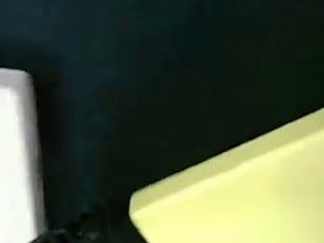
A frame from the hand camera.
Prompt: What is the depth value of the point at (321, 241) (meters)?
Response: approximately 0.12 meters

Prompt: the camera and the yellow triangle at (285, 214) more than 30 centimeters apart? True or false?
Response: false

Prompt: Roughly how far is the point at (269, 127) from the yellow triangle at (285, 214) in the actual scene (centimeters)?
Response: approximately 2 centimeters

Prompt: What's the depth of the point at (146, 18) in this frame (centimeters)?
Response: approximately 10 centimeters

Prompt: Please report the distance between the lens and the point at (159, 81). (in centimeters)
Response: approximately 11 centimeters

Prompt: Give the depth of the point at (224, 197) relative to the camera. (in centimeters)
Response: approximately 11 centimeters

